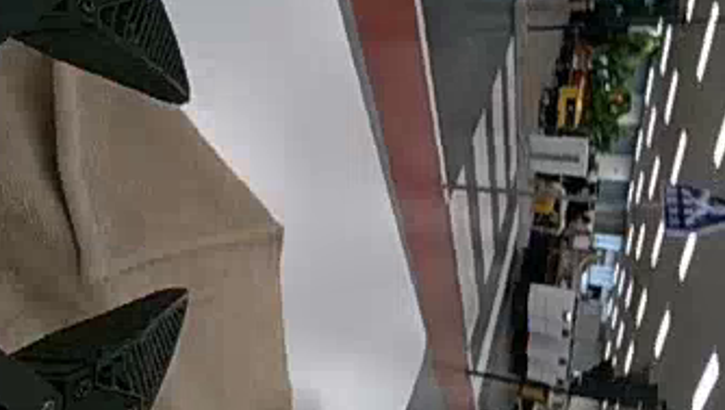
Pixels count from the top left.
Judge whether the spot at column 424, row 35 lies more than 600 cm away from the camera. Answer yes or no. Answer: no
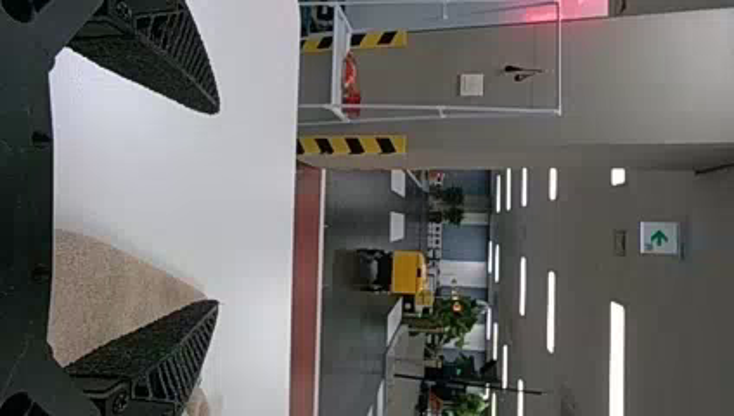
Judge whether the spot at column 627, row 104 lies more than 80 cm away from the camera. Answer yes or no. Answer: yes
